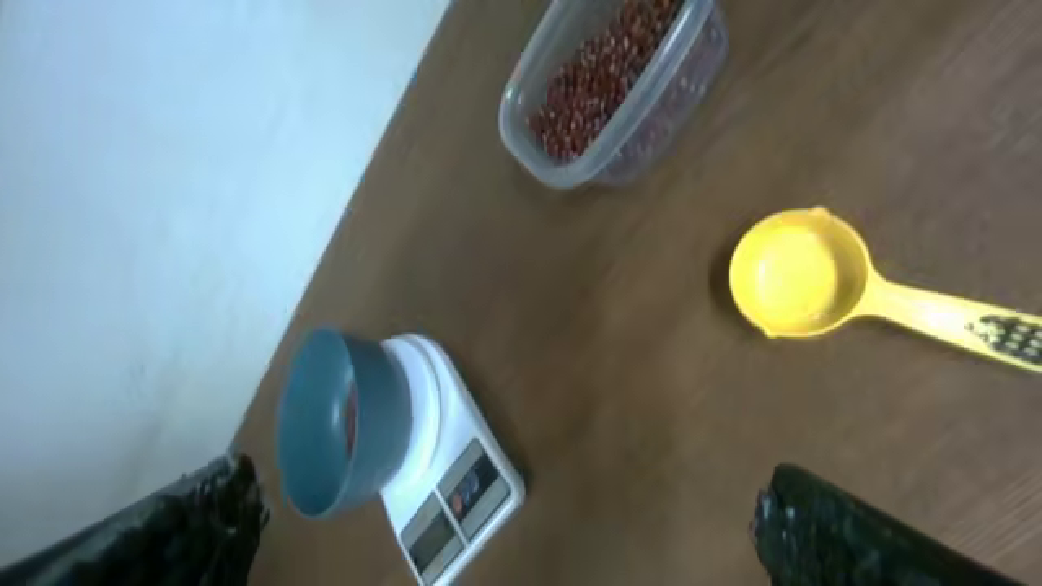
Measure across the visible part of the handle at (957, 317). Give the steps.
True span ≈ 2.1 cm
Edges: (951, 342), (963, 300)
Span in the image = √((963 - 951)² + (342 - 300)²) = 44 px
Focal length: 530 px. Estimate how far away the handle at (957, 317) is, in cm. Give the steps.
Distance = focal length · true span / span in the image = 530 · 2.1 / 44 = 25.3 cm
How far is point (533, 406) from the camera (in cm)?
42.3
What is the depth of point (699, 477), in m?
0.318
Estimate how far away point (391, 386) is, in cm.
44.9
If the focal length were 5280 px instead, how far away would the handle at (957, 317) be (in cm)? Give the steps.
Distance = focal length · true span / span in the image = 5280 · 2.1 / 44 = 252.0 cm
